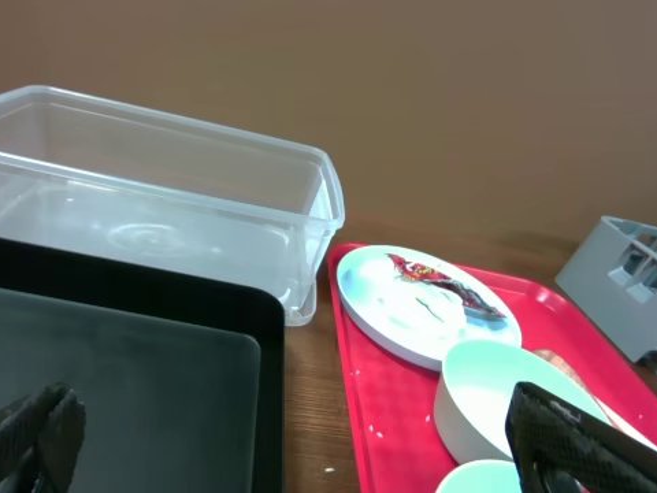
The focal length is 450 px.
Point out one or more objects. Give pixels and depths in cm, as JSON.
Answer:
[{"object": "black tray", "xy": [62, 358], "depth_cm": 28.1}]

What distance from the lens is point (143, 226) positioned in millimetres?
319

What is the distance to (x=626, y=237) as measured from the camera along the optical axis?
54.0 centimetres

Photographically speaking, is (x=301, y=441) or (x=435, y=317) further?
(x=435, y=317)

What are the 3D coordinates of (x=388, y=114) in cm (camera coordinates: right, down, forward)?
(7.6, -17.0, 57.9)

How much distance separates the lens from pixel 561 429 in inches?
3.09

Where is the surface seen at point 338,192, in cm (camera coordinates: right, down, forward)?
(0.8, -4.7, 38.7)

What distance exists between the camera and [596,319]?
551mm

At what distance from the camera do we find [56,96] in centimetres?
42.4

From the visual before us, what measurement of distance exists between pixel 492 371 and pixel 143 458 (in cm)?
26.0

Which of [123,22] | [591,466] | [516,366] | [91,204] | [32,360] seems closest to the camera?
[591,466]

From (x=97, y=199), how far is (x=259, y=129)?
30.4 cm

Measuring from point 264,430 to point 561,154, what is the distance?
1.830 feet

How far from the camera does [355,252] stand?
0.481 metres

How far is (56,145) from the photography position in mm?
448

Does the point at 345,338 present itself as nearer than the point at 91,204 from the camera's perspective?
No

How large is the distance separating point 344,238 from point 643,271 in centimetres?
33.1

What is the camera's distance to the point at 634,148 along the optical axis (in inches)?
24.86
